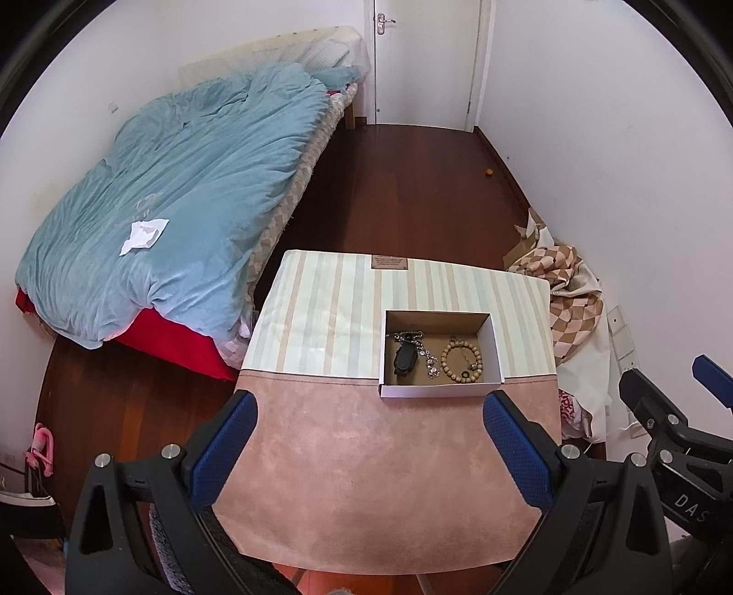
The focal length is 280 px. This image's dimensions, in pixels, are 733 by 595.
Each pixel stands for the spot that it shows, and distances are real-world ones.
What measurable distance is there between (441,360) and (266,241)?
1.616ft

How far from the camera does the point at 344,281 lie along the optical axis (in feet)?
1.814

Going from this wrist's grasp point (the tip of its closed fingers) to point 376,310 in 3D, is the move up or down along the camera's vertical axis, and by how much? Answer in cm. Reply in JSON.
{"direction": "up", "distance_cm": 3.5}

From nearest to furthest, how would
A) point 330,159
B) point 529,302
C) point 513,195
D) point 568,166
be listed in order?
point 529,302, point 568,166, point 513,195, point 330,159

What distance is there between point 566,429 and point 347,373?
769 millimetres

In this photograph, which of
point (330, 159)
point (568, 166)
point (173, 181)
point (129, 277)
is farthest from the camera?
point (330, 159)

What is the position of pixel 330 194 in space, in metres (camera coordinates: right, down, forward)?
(-0.207, -0.642, 1.455)

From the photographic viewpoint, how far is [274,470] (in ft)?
1.188

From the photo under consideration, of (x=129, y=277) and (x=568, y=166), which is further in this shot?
(x=568, y=166)

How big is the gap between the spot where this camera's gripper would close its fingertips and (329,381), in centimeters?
32.9

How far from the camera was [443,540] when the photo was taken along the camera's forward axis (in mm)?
298

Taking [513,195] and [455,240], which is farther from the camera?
[513,195]

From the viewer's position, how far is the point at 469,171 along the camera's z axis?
1.614 metres

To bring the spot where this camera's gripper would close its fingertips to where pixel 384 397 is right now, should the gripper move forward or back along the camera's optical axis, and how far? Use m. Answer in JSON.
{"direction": "forward", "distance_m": 0.297}

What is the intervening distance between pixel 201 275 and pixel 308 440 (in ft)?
1.101

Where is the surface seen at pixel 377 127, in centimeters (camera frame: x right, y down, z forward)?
(7.9, -156.2, 202.8)

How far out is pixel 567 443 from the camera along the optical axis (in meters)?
0.720

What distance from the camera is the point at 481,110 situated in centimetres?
180.0

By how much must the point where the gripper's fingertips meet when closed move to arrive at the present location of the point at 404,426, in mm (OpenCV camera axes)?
(57, 143, 272)

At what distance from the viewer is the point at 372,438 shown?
39.3cm

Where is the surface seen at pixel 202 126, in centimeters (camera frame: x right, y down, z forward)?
(-83.6, -93.2, 100.8)

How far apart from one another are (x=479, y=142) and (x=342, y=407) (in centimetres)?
238.0

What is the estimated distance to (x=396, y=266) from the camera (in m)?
0.572

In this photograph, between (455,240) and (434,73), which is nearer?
(455,240)

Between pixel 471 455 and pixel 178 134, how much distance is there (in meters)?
1.768

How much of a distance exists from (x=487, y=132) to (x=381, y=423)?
228.8 cm

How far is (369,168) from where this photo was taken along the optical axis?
1.613 metres
